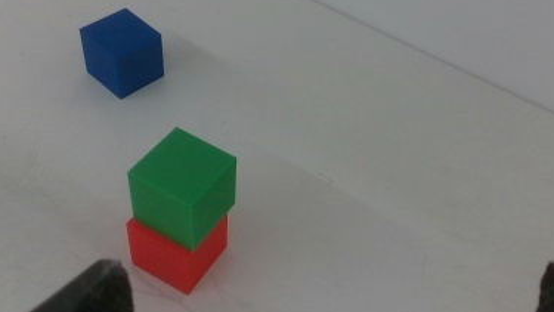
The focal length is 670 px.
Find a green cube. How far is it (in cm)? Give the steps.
Position in the image: (182, 178)
Edge pixels: (156, 231), (206, 143)
Apparent size = √((206 − 156)² + (231 − 143)²) = 101 px
Actual size ≈ 6.9 cm
Depth = focal length × actual size ÷ apparent size = 670 × 6.9 ÷ 101 = 45.8 cm
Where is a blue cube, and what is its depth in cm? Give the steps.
Position in the image: (120, 39)
Edge pixels: (105, 16), (141, 87)
Apparent size = √((141 − 105)² + (87 − 16)²) = 80 px
Actual size ≈ 7.3 cm
Depth = focal length × actual size ÷ apparent size = 670 × 7.3 ÷ 80 = 61.1 cm
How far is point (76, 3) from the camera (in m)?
0.714
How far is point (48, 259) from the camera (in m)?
0.507
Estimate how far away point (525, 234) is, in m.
0.567
